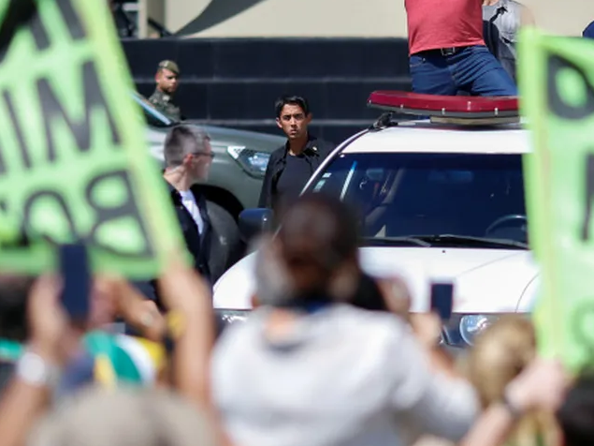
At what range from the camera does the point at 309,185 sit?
1986 centimetres

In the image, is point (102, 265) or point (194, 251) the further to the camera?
point (194, 251)

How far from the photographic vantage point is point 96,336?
439 inches

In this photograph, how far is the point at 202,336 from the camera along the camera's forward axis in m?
8.85

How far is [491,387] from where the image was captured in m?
10.2

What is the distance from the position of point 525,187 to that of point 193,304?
1096 centimetres

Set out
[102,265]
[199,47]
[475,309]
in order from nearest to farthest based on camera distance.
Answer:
[102,265] < [475,309] < [199,47]

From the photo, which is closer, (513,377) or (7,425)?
(7,425)

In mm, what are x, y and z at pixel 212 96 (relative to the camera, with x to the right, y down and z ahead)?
(-799, -1194, 40941)

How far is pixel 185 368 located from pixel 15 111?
2.16 meters

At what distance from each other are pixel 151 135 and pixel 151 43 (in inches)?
444

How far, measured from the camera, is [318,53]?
135 ft

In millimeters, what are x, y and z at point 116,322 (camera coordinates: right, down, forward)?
(-843, 465, 20137)

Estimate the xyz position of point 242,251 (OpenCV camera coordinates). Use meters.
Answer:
(-0.30, 0.16, 23.85)

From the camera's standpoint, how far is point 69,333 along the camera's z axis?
8.88 metres

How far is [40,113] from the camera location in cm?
1073

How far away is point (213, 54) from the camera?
41.4 meters

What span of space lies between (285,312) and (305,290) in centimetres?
7

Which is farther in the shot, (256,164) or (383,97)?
(256,164)

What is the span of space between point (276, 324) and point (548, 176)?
1895mm

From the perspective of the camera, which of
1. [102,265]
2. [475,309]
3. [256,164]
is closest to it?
[102,265]

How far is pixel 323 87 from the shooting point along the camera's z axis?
132ft

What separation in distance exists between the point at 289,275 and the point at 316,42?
32723 millimetres
